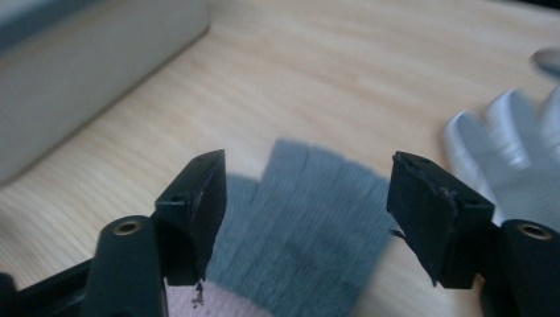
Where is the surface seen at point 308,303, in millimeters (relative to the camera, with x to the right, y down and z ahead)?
(15, 71, 141)

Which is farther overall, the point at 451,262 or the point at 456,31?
the point at 456,31

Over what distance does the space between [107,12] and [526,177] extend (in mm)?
275

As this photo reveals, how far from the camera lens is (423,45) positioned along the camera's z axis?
263 millimetres

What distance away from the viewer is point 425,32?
0.900 feet

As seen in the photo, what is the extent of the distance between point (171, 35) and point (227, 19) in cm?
7.6

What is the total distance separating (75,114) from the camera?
0.698ft

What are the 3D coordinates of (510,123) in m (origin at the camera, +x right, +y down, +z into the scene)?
(0.144, -0.022, 0.176)

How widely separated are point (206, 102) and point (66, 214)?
0.407 feet

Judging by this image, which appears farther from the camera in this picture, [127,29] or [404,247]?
[127,29]

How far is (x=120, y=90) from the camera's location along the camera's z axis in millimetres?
236

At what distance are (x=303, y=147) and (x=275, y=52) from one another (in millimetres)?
116

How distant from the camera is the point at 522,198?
140mm

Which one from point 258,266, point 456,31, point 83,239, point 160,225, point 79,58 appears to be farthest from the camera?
point 456,31

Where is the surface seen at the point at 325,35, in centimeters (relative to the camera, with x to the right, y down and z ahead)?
(4.6, -12.1, 27.9)

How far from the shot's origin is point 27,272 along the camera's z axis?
16.3cm

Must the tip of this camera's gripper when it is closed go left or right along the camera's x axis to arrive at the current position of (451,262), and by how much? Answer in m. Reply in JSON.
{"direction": "right", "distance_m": 0.034}

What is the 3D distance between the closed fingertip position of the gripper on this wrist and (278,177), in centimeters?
7.0

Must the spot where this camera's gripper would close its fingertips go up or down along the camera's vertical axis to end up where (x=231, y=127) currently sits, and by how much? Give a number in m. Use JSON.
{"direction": "up", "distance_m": 0.032}

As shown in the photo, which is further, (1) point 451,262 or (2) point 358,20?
(2) point 358,20

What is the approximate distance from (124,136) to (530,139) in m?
0.270

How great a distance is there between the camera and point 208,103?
0.233m

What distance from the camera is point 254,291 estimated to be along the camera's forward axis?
0.143 metres

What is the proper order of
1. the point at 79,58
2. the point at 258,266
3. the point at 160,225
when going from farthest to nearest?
the point at 79,58, the point at 258,266, the point at 160,225

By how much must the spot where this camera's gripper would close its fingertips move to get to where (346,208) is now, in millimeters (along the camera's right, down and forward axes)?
(30, 20, 54)

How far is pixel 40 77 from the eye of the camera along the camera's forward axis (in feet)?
0.593

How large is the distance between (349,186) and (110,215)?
0.496ft
